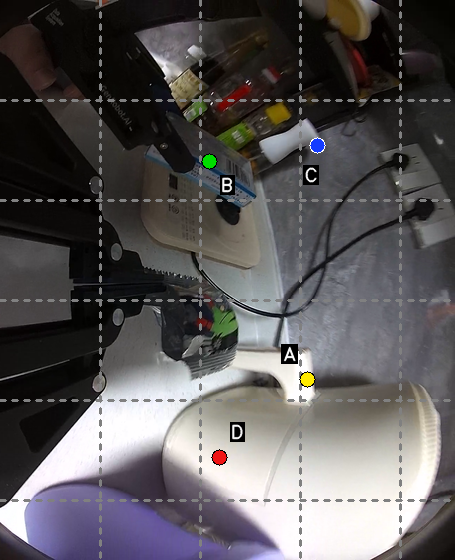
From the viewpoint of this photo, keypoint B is 15.2 cm away.
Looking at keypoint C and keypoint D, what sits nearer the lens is keypoint D.
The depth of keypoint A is 17.8 cm.
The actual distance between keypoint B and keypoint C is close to 32.2 cm.
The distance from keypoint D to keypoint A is 10.9 cm.
